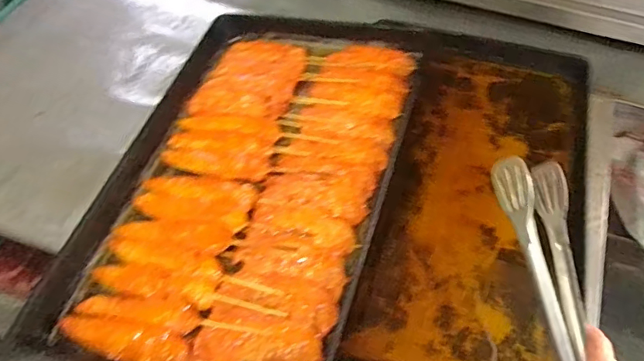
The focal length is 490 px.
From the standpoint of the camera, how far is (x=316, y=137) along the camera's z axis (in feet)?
2.495

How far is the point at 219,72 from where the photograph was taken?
0.874 meters

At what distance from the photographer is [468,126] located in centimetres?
81.4

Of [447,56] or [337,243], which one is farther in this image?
[447,56]

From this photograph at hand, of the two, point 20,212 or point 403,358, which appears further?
point 20,212

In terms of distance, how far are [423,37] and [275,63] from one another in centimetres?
26.2

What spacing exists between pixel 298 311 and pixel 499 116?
0.482 metres

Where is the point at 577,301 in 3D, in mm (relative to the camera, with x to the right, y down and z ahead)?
(256, 123, 456)

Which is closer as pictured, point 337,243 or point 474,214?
point 337,243

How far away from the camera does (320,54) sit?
2.848 ft

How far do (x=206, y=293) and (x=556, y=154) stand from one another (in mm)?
570

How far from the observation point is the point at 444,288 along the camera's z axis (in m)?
0.672

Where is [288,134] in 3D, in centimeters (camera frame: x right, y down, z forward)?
(-4.7, -7.3, 77.9)

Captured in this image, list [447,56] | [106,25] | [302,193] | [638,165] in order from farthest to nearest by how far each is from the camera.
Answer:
[638,165] → [106,25] → [447,56] → [302,193]

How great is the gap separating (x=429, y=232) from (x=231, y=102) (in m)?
0.386

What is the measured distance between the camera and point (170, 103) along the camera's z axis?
0.829 meters

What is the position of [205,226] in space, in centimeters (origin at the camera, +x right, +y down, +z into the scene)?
(-15.5, 6.4, 71.8)

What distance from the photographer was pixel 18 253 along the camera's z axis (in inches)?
48.32

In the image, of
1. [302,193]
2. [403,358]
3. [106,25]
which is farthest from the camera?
[106,25]

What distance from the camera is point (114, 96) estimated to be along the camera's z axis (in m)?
0.875

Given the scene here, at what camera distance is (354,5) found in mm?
1175

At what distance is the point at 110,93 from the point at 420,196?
1.768ft

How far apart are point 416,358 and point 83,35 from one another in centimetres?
81.5
